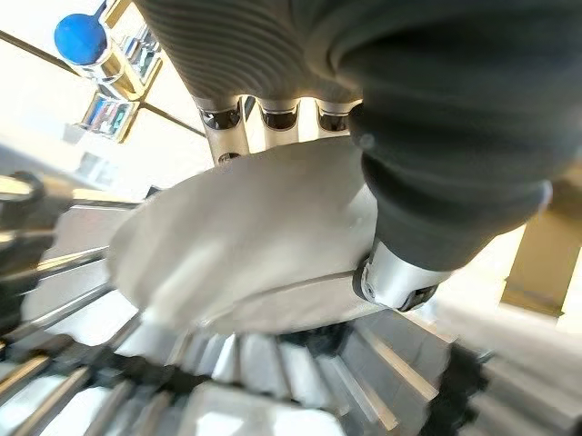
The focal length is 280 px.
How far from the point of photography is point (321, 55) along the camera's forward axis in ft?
0.209

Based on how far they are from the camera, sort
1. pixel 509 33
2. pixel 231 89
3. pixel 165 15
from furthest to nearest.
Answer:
pixel 231 89 → pixel 165 15 → pixel 509 33

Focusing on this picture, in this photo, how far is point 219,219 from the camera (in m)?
0.108

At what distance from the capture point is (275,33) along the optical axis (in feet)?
0.213

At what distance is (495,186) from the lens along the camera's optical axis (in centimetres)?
6.3

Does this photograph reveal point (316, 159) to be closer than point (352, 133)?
No

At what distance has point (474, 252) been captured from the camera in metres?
0.084

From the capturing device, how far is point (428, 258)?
0.298 feet

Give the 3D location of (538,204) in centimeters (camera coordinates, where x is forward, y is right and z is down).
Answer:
(6.9, 5.8, -0.7)

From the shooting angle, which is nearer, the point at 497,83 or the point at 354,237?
the point at 497,83

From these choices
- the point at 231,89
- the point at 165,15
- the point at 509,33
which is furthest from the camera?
the point at 231,89

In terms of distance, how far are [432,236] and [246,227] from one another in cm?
6.5

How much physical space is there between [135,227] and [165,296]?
0.108 ft

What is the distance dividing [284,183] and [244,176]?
1.5 centimetres

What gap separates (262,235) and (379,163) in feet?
0.180

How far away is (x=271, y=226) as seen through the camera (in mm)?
111

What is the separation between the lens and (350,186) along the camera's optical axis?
0.343 ft

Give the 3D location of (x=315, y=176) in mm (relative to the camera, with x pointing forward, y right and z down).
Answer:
(104, 6, -21)

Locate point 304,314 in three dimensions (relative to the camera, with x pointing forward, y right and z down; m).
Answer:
(0.145, 0.003, 0.041)

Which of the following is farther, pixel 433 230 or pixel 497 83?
pixel 433 230

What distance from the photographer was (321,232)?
114 mm

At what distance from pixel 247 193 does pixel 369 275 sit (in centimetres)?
6.2
